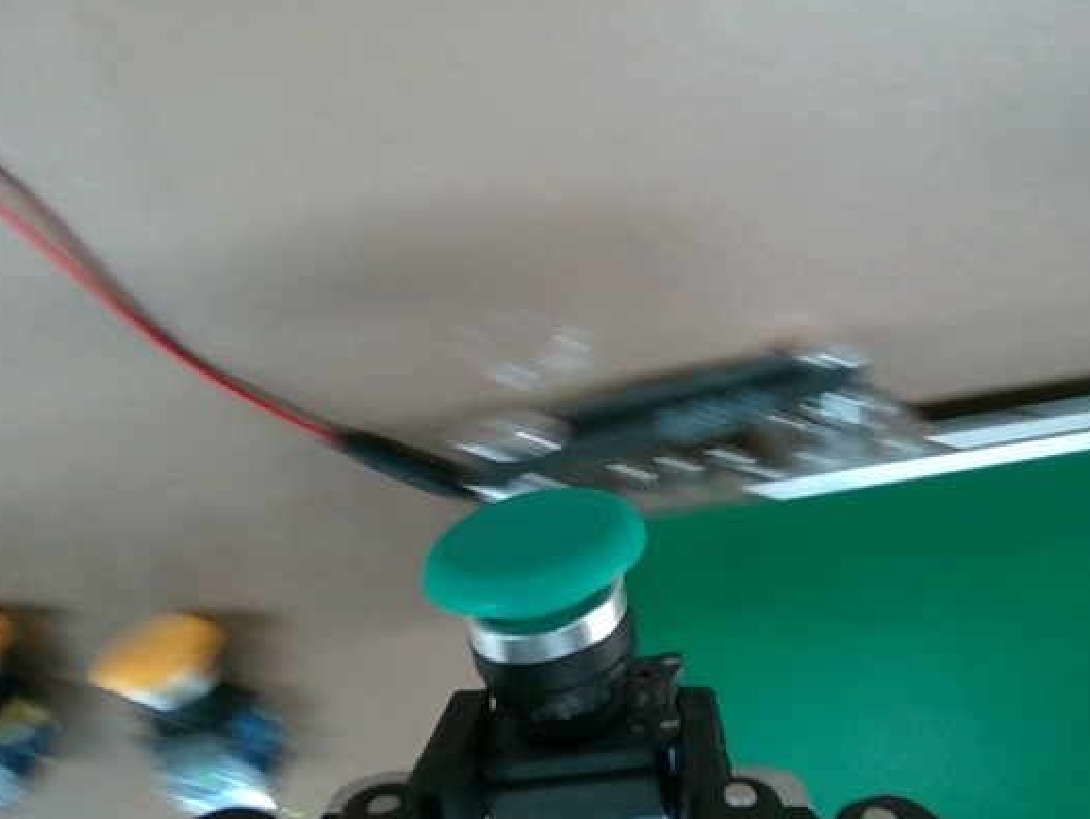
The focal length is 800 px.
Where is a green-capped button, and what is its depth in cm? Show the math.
Location: (529, 556)
Edges: (427, 589), (641, 523)
Size in the image = √((641 - 427)² + (589 - 523)²) = 224 px
Physical size ≈ 3.8 cm
Depth = focal length · physical size / size in the image = 800 · 3.8 / 224 = 13.6 cm
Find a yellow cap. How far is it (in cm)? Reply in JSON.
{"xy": [171, 649], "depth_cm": 30.1}
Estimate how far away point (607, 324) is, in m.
0.28
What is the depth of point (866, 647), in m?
0.25
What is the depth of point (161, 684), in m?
0.30
